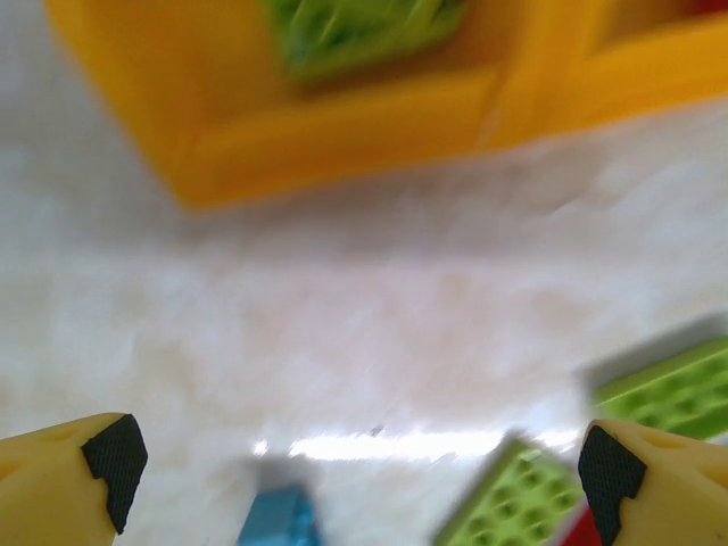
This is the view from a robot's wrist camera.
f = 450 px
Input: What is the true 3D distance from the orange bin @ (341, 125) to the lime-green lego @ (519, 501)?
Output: 6.3 inches or so.
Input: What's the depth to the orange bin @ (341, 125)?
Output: 5.3 inches or so.
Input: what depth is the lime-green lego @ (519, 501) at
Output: 7.1 inches from the camera.
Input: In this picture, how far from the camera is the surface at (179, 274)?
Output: Depth: 7.2 inches.
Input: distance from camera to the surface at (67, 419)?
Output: Somewhere near 7.5 inches.
